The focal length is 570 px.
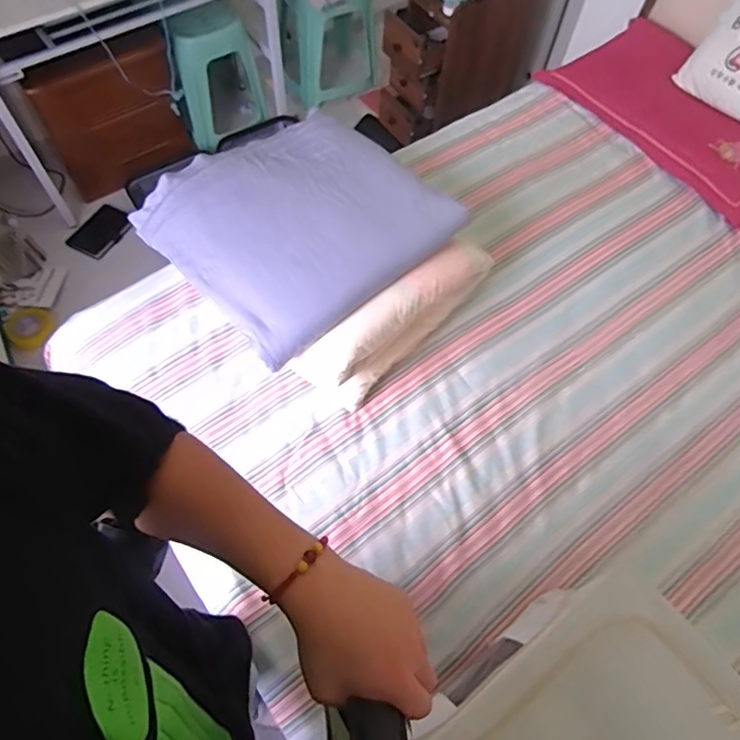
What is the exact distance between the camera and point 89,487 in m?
0.394

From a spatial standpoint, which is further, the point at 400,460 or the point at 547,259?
the point at 547,259

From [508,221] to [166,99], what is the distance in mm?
1222

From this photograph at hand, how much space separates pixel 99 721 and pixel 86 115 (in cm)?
202.0

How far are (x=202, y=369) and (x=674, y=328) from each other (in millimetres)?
1096

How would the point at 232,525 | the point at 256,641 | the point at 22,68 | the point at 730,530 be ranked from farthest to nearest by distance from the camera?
the point at 22,68 > the point at 730,530 > the point at 256,641 > the point at 232,525

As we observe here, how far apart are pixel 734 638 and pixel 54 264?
2.134 m

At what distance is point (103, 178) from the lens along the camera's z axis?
206.7 centimetres

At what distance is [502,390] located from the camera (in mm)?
1263

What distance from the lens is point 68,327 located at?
1286mm

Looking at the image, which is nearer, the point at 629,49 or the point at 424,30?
the point at 629,49

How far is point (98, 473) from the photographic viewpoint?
0.391 meters

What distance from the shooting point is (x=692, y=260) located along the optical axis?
1440 millimetres

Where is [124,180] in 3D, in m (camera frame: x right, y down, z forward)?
(-0.910, -0.701, 2.095)

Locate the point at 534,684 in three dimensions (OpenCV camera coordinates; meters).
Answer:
(0.208, 0.399, 0.717)

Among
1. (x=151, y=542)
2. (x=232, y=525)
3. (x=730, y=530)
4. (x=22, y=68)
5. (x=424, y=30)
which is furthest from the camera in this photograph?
(x=424, y=30)

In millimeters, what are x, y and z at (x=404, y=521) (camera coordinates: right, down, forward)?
(68, 298, 1113)

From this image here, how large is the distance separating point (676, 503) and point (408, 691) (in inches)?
37.73

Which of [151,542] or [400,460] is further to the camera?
[400,460]

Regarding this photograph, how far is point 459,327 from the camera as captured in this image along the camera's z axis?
1318 millimetres

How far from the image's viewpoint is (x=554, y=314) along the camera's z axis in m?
1.354

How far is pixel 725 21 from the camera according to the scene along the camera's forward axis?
1.574m

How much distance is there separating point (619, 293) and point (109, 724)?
1.377 m
